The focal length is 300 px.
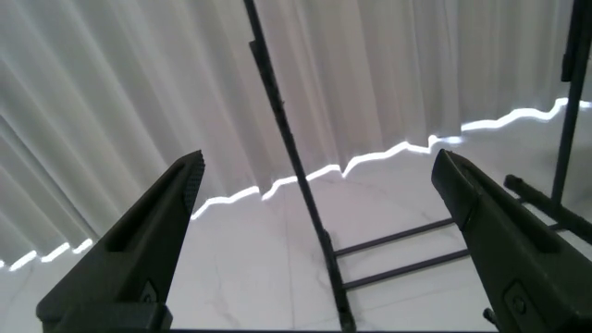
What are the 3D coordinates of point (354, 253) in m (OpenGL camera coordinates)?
(0.208, -0.302, -1.047)

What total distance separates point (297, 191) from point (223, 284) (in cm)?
56.8

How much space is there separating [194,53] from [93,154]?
0.703m

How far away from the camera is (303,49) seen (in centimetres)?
130.7

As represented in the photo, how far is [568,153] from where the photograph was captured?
83.1 cm

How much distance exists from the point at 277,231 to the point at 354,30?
0.929 m

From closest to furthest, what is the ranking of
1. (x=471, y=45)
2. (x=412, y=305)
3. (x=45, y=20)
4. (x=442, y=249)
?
(x=412, y=305)
(x=442, y=249)
(x=45, y=20)
(x=471, y=45)

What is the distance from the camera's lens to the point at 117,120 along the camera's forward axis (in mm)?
1359

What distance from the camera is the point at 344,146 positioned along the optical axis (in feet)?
5.020

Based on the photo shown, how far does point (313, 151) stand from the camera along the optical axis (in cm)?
154.2

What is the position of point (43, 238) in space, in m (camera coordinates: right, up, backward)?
(-1.354, -0.382, -1.600)

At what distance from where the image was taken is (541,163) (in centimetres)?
117.3

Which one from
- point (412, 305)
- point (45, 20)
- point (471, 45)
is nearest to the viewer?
point (412, 305)

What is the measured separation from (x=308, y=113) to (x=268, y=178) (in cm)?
39.5

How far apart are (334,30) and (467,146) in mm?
823

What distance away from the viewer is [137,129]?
1.391m

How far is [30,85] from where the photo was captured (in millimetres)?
1248

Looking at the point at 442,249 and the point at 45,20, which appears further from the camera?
the point at 45,20

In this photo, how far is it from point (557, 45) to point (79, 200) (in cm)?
240.3

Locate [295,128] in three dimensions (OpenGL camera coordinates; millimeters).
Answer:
(3, 191, -1469)

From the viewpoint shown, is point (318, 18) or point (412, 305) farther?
point (318, 18)

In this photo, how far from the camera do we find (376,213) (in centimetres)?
120.5
